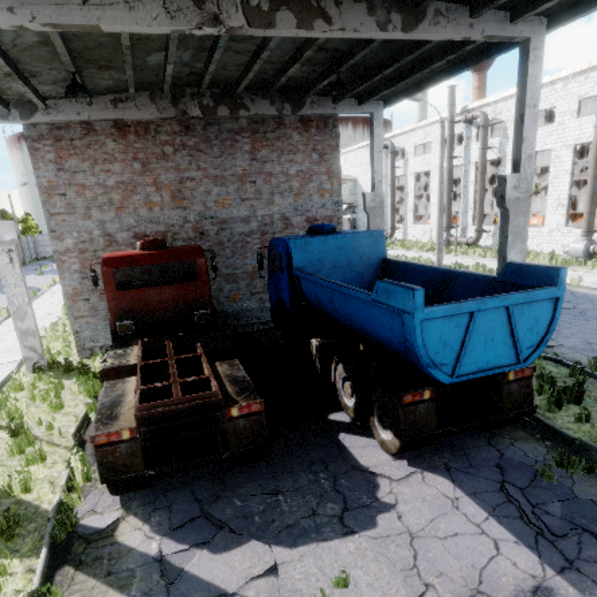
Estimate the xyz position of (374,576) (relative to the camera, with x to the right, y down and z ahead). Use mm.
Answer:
(958, 3524, 5106)

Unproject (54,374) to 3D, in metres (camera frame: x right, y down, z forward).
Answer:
(-7.71, 2.45, 13.15)

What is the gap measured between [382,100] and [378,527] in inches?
595

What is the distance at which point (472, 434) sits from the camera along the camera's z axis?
835cm

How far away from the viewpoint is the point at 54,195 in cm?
1427

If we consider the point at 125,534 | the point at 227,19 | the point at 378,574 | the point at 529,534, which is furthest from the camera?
the point at 227,19

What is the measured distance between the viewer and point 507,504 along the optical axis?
631cm

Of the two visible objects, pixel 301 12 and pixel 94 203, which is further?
pixel 94 203

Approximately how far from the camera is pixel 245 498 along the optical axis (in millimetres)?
6699

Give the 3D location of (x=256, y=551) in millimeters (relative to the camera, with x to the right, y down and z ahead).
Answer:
(-589, 3511, 5561)

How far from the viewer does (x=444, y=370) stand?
22.3ft

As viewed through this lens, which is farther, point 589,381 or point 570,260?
point 570,260

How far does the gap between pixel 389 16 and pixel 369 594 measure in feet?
32.2

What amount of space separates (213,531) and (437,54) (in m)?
12.4

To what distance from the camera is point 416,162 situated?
149 ft

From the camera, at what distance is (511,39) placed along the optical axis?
1011 cm

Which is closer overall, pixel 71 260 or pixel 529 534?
pixel 529 534

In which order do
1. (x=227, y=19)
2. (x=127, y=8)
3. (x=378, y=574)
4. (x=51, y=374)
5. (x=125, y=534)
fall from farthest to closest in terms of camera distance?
1. (x=51, y=374)
2. (x=227, y=19)
3. (x=127, y=8)
4. (x=125, y=534)
5. (x=378, y=574)

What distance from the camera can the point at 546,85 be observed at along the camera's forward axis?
1213 inches

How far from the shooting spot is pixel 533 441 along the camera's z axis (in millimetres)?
7975

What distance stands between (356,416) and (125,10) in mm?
8381

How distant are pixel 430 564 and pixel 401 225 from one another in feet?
152

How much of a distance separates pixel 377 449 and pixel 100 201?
1222 cm
